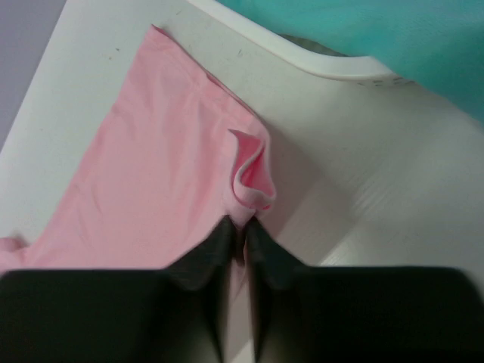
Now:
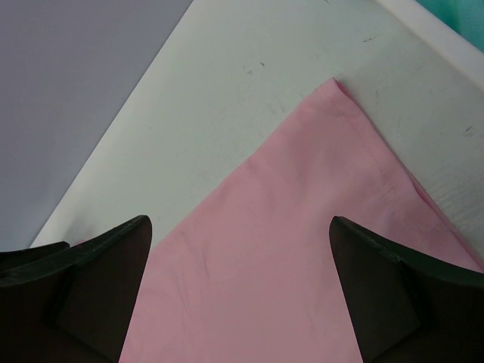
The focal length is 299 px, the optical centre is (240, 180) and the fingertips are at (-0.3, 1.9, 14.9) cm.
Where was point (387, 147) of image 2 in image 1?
[192, 60]
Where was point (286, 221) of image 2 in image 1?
[145, 140]
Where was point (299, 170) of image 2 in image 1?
[146, 98]
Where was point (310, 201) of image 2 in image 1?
[156, 116]
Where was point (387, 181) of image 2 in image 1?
[195, 80]
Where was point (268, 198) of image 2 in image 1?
[130, 129]
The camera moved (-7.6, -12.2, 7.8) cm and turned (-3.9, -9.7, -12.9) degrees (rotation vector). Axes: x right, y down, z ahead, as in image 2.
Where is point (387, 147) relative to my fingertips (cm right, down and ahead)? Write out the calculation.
Same point in image 1: (192, 60)
Lens distortion: small
With the camera's turn undone = (192, 60) rotated by (3.9, 9.7, 12.9) degrees = (273, 34)
Shift in x = 273 - 387 = -114 px
Pixels from centre = 273 - 240 = 33 px
Depth = (focal length * move right - pixels from centre * move ahead) / shift = (299 * (-7.6) - 33 * 7.8) / (-114) = (-2272.4 - 257.4) / (-114) = -2529.8 / (-114) = 22.2 cm
Right of the camera = (x - centre x) * depth / focal length = (387 - 240) * 22.2 / 299 = 10.9 cm
Down from the camera = (y - centre y) * depth / focal length = (147 - 180) * 22.2 / 299 = -2.5 cm
Offset = (right, down, depth) - fingertips = (10.9, -2.5, 22.2) - (-0.3, 1.9, 14.9) = (11.2, -4.4, 7.3) cm
If I closed now, would that point be between the fingertips? no
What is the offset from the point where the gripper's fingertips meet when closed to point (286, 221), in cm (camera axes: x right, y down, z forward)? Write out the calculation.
Same point in image 1: (145, 140)
Lens distortion: small
With the camera's turn undone = (145, 140) rotated by (3.9, 9.7, 12.9) degrees = (210, 107)
Shift in y = 107 - 221 = -114 px
Pixels from centre = 107 - 180 = -73 px
Depth = (focal length * move down - pixels from centre * move ahead) / shift = (299 * (-12.2) - (-73) * 7.8) / (-114) = (-3647.8 - (-569.4)) / (-114) = -3078.4 / (-114) = 27.0 cm
Right of the camera = (x - centre x) * depth / focal length = (286 - 240) * 27.0 / 299 = 4.2 cm
Down from the camera = (y - centre y) * depth / focal length = (221 - 180) * 27.0 / 299 = 3.7 cm
Offset = (right, down, depth) - fingertips = (4.2, 3.7, 27.0) - (-0.3, 1.9, 14.9) = (4.5, 1.8, 12.1) cm
If I closed now, would that point be between the fingertips? no
